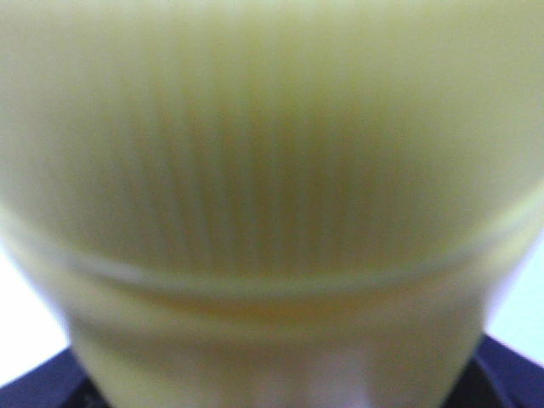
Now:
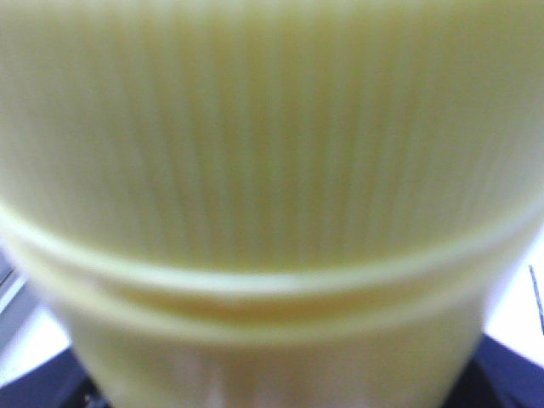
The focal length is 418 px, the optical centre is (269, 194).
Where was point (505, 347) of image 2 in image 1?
on the gripper
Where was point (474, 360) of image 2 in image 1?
on the gripper
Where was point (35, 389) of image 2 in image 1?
on the gripper
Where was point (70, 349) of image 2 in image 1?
on the gripper
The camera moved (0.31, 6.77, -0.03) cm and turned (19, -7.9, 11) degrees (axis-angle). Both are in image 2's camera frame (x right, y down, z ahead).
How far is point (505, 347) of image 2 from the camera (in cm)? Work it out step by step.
Same point in image 1: it moves with the camera, so can't triangulate
Depth ~ 7.4 cm
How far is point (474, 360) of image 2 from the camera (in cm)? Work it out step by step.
Same point in image 1: it moves with the camera, so can't triangulate
Depth ~ 7.2 cm
